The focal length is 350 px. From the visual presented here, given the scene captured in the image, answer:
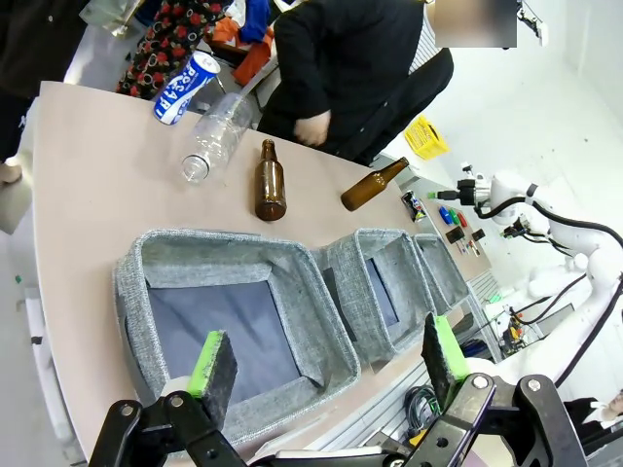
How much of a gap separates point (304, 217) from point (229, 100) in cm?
27.4

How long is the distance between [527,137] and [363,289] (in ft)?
10.890

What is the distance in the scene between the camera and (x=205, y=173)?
0.488m

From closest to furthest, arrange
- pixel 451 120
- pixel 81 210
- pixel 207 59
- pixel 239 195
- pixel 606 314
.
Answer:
1. pixel 81 210
2. pixel 207 59
3. pixel 239 195
4. pixel 606 314
5. pixel 451 120

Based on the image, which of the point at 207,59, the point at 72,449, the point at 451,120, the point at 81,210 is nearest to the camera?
the point at 81,210

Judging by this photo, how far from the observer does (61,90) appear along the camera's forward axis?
399 mm

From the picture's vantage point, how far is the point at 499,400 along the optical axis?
0.090 meters

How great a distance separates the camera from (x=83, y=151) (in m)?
0.394

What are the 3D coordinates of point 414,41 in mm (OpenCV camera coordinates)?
(275, -546, 840)

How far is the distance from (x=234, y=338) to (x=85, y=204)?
0.254 m

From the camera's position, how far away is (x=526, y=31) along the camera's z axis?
2.153 m

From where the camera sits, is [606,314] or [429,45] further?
[429,45]

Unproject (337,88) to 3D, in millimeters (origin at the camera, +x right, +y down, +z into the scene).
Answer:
(63, -411, 896)

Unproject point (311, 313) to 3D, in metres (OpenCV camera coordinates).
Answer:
(-0.003, 0.111, 0.522)

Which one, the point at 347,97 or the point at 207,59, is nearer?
the point at 207,59

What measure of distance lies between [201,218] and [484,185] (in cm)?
96.0

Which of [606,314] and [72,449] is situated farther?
[72,449]

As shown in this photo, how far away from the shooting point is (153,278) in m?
0.382

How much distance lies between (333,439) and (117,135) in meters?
0.674

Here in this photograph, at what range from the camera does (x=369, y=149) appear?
3.759ft

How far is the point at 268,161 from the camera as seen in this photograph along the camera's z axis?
24.97 inches

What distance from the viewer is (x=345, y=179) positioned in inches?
37.87

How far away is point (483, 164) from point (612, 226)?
1485mm
